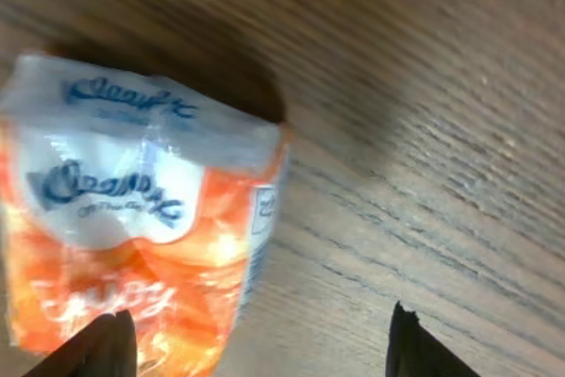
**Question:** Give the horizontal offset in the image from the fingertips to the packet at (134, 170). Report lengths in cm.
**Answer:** left: 2.0

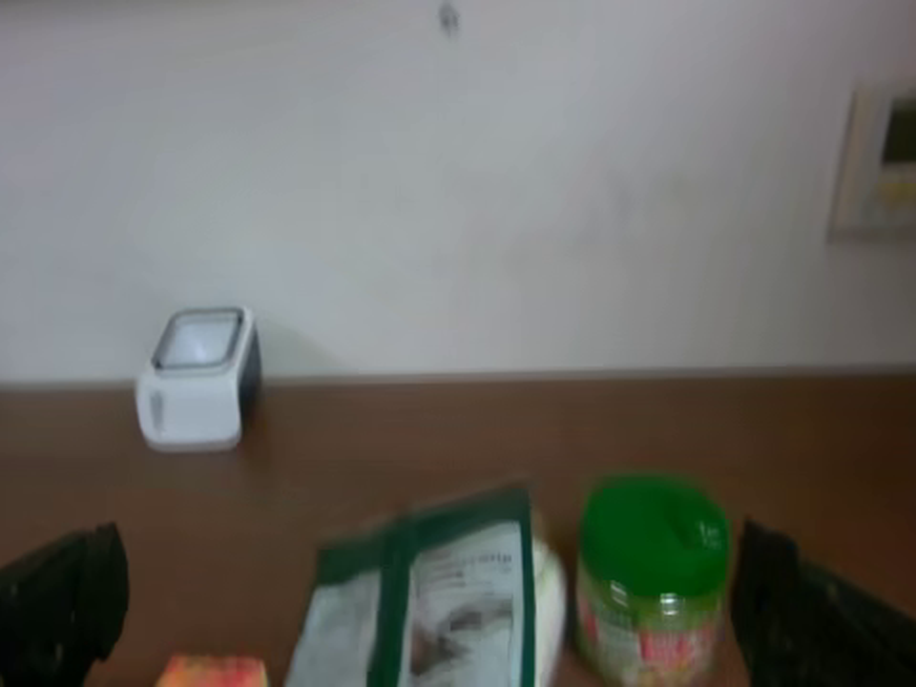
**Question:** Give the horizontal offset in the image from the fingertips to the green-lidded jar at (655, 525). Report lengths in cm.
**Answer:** right: 11.0

